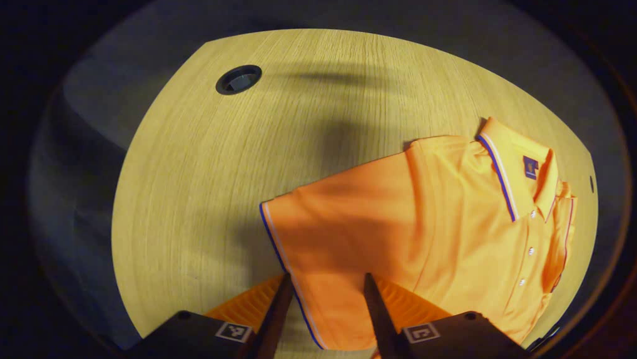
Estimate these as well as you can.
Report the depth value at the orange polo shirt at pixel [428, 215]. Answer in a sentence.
Seen from the camera, the orange polo shirt at pixel [428, 215] lies at a depth of 13.4 cm.
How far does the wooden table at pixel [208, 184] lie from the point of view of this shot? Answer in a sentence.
The z-distance from the camera to the wooden table at pixel [208, 184] is 14.9 cm.
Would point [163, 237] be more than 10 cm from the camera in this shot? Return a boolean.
True
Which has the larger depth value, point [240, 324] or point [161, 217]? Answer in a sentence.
Of point [240, 324] and point [161, 217], the camera is farther from point [161, 217].
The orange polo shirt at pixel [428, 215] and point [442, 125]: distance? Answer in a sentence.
A straight line from the orange polo shirt at pixel [428, 215] to point [442, 125] would be 10.0 cm long.
